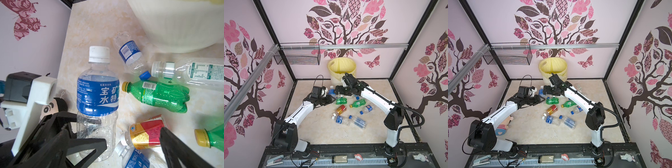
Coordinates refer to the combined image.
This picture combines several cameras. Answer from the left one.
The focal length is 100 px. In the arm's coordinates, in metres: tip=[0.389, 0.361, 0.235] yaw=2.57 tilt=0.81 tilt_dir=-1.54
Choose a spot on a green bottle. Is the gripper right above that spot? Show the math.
Green bottle: at (158, 95)
Going straight down, the gripper lands at: (151, 108)
Error right in the picture ≈ 0.028 m
Error up in the picture ≈ 0.036 m
Picture right, in the arm's axes = (cos(yaw), sin(yaw)) = (cos(2.57), sin(2.57)) = (-0.841, 0.541)
Picture up, in the arm's axes = (-sin(yaw), cos(yaw)) = (-0.541, -0.841)
Move = error right * picture right + error up * picture up = 0.028 * (-0.841, 0.541) + 0.036 * (-0.541, -0.841) = (-0.043, -0.015) m
Target = tip + move = (0.389, 0.361) + (-0.043, -0.015) = (0.346, 0.346) m
Distance to move = sqrt((-0.043)^2 + (-0.015)^2) = 0.046 m
Lined up (within 0.02 m)? 0.046 >= 0.02, so no
